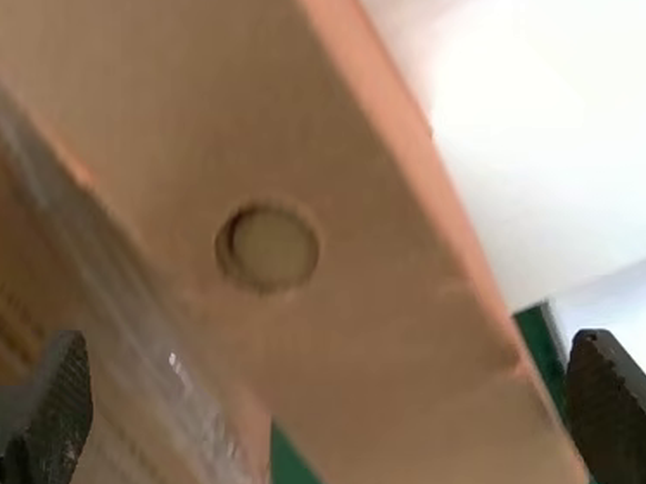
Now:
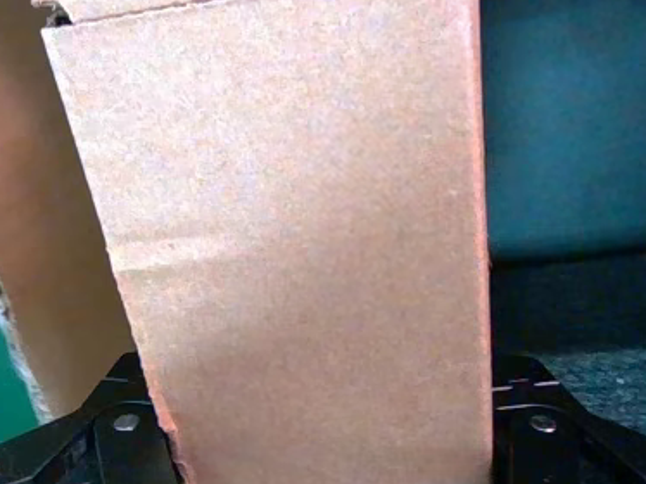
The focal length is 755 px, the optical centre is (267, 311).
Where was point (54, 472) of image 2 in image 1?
on the gripper
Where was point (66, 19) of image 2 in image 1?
out of view
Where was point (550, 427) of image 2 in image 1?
on the gripper
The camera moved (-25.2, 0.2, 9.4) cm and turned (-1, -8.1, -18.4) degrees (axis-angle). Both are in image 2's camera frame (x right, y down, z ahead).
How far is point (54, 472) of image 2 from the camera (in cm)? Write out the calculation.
Same point in image 1: it moves with the camera, so can't triangulate
Depth by eye ≈ 12.1 cm
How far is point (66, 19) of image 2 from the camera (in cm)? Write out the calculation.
Same point in image 1: out of view, so can't triangulate
Depth by eye ≈ 10.3 cm
